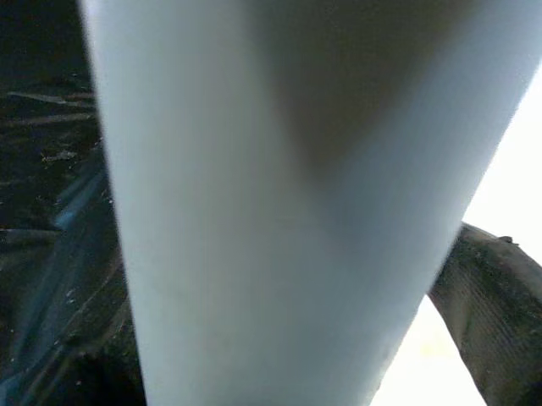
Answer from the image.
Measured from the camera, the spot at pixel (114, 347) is 6.0 centimeters away.
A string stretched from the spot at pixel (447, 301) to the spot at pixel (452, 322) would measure 0.5 centimeters.
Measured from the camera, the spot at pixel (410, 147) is 4.5 centimeters away.
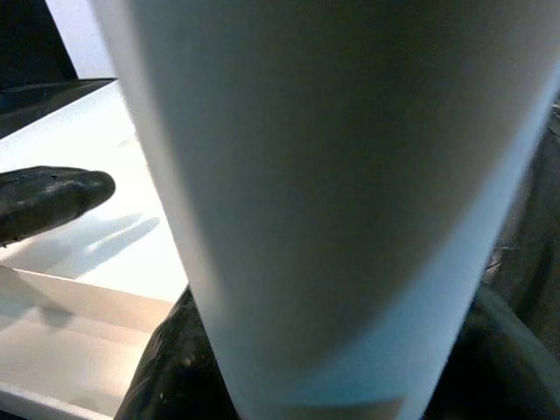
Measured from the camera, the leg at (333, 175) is 4.6 centimeters away.
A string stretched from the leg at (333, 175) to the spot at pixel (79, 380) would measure 17.4 centimeters.
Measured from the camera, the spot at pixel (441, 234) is 5.2 centimeters away.
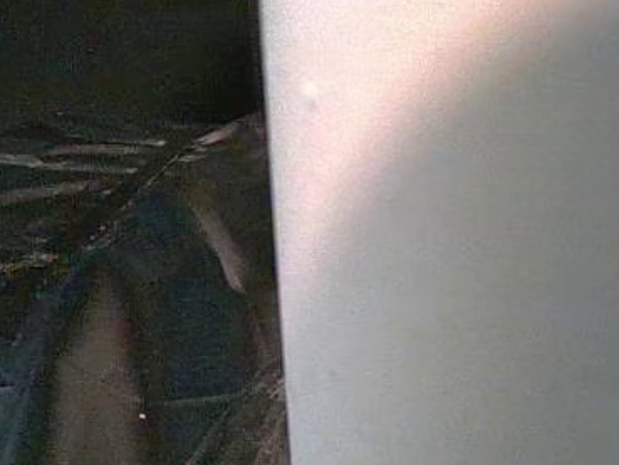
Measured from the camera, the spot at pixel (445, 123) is 5.0 centimeters away.
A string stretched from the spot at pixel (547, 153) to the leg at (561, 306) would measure 1.2 centimeters.
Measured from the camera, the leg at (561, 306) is 4.9 centimeters away.
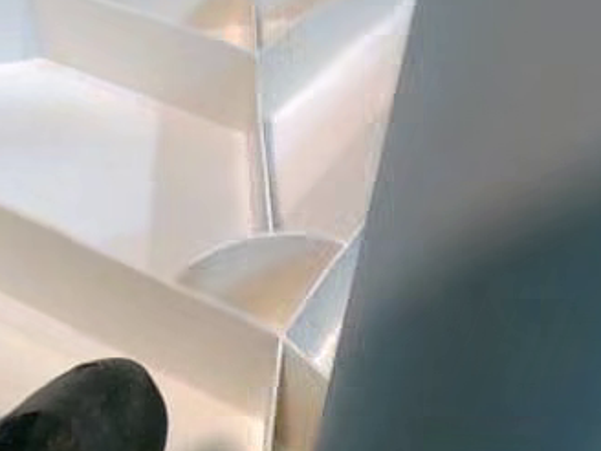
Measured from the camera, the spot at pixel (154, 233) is 19.8 centimeters away.
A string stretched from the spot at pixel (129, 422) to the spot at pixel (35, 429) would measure 1.3 centimeters.
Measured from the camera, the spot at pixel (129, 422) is 8.6 centimeters away.
